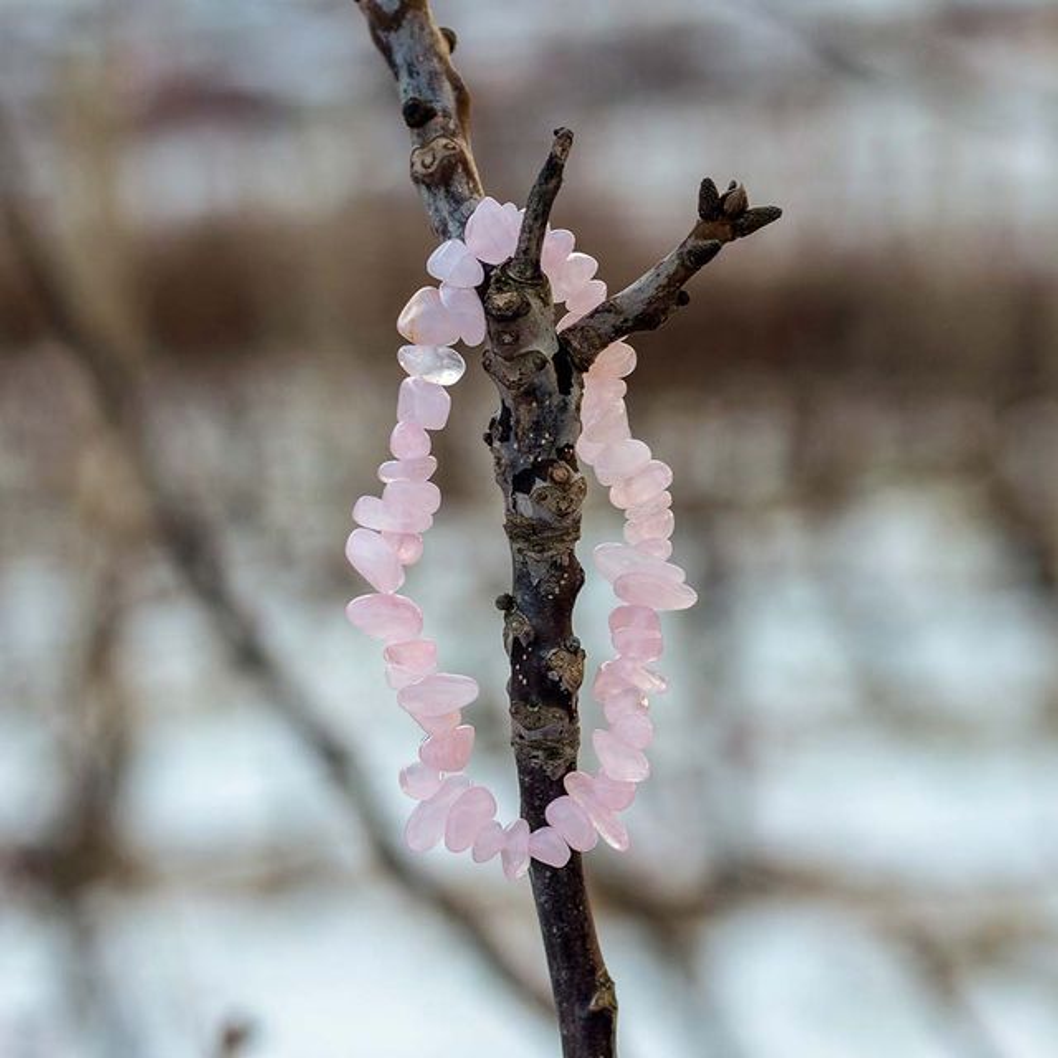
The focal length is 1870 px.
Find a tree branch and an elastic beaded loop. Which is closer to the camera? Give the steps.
Tree branch: pixel (668, 273), depth ≈ 18.5 cm
Elastic beaded loop: pixel (614, 561), depth ≈ 22.9 cm
Depths: 18.5 < 22.9
Answer: tree branch
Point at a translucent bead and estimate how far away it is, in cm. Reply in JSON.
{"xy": [432, 362], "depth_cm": 21.7}
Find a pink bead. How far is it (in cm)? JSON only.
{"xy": [632, 562], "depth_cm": 22.8}
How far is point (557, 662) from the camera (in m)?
0.195
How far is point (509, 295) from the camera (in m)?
0.187
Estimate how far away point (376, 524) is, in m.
0.226
